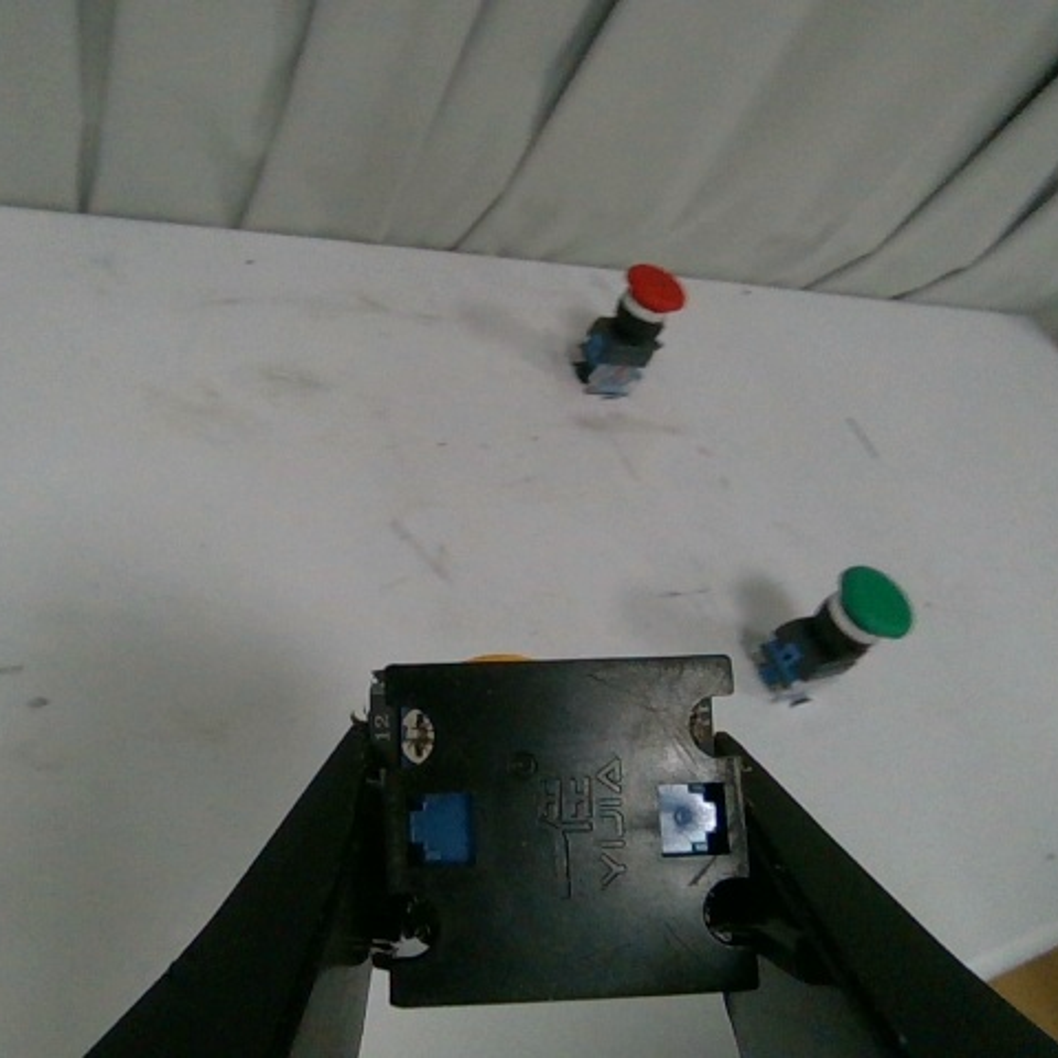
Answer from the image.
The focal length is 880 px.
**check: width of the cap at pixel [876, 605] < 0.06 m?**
Yes

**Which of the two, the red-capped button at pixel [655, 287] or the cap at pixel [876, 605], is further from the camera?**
red-capped button

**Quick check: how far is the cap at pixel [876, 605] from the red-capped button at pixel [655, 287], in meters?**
0.216

